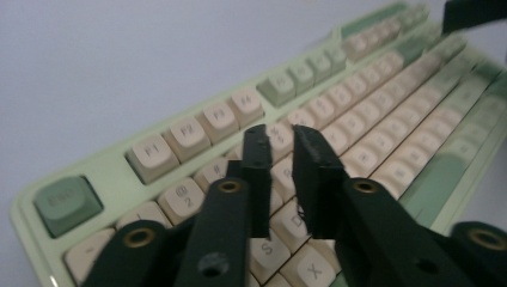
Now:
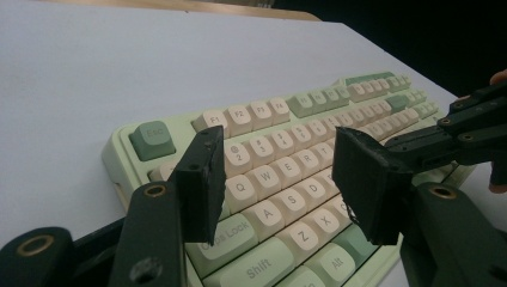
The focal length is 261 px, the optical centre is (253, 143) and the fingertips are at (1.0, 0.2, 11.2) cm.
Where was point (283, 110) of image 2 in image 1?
[252, 105]
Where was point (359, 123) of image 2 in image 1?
[358, 97]
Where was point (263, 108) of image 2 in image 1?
[222, 110]
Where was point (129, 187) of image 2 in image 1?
[37, 277]
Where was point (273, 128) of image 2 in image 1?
[240, 134]
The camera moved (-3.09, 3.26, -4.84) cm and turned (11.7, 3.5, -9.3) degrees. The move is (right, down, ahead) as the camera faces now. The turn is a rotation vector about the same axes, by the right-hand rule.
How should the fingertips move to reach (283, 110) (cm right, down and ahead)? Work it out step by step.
Match in image 1: (252, 105)
Lens distortion: small
Corrected for the turn = (252, 105) rotated by (-11.7, -3.5, 9.3) degrees = (238, 157)
Disparity in y = 157 − 110 = 47 px
Pixels from centre = 157 − 143 = 14 px
Depth = (focal length × move down − pixels from centre × move ahead) / disparity = (261 × 3.26 − 14 × (-4.84)) / 47 = (850.86 − (-67.76)) / 47 = 918.62 / 47 = 19.5 cm
Right of the camera = (x − centre x) × depth / focal length = (283 − 253) × 19.5 / 261 = 2.2 cm
Down from the camera = (y − centre y) × depth / focal length = (110 − 143) × 19.5 / 261 = -2.5 cm
Offset = (right, down, depth) − fingertips = (2.2, -2.5, 19.5) − (1.0, 0.2, 11.2) = (1.2, -2.7, 8.3) cm
Is that point where the fingertips would close? no
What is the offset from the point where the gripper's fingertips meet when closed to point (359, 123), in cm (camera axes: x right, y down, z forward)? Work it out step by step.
Match in image 1: (358, 97)
Lens distortion: small
Corrected for the turn = (358, 97) rotated by (-11.7, -3.5, 9.3) degrees = (341, 167)
Disparity in y = 167 − 123 = 44 px
Pixels from centre = 167 − 143 = 24 px
Depth = (focal length × move down − pixels from centre × move ahead) / disparity = (261 × 3.26 − 24 × (-4.84)) / 44 = (850.86 − (-116.16)) / 44 = 967.02 / 44 = 22.0 cm
Right of the camera = (x − centre x) × depth / focal length = (359 − 253) × 22.0 / 261 = 8.9 cm
Down from the camera = (y − centre y) × depth / focal length = (123 − 143) × 22.0 / 261 = -1.7 cm
Offset = (right, down, depth) − fingertips = (8.9, -1.7, 22.0) − (1.0, 0.2, 11.2) = (7.9, -1.9, 10.8) cm
Is that point where the fingertips would close? no
